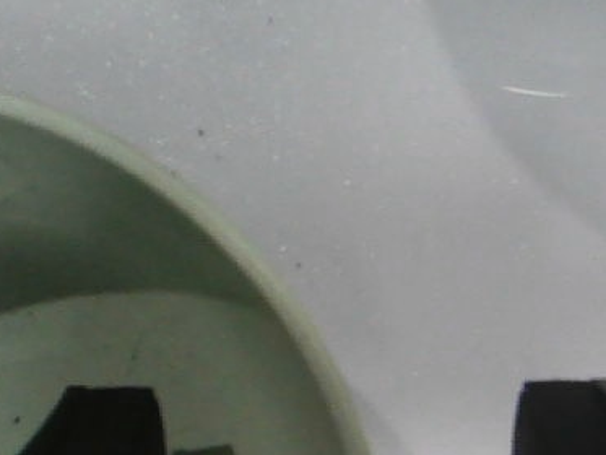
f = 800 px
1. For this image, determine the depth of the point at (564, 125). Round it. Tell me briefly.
The point at (564, 125) sits about 16 centimetres away.
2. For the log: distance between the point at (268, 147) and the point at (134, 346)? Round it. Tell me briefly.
They're about 5 centimetres apart.
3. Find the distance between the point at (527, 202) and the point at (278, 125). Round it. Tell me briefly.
The distance is about 5 centimetres.
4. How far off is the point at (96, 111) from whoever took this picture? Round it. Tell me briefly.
It's 17 centimetres away.
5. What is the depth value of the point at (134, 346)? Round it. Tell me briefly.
It's roughly 16 centimetres from the lens.
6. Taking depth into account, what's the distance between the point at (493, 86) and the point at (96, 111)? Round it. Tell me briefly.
Around 8 centimetres, point to point.
